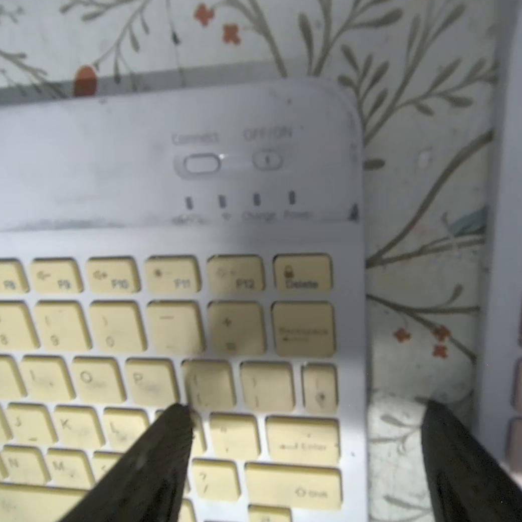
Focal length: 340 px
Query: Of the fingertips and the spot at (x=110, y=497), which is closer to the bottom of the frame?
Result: The spot at (x=110, y=497).
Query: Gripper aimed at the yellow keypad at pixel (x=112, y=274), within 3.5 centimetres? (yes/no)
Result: No.
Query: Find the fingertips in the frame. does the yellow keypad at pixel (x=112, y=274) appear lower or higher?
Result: Higher.
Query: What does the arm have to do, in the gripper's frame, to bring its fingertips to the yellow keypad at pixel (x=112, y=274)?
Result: 5.3 centimetres left; 3.9 centimetres up; 1.2 centimetres forward.
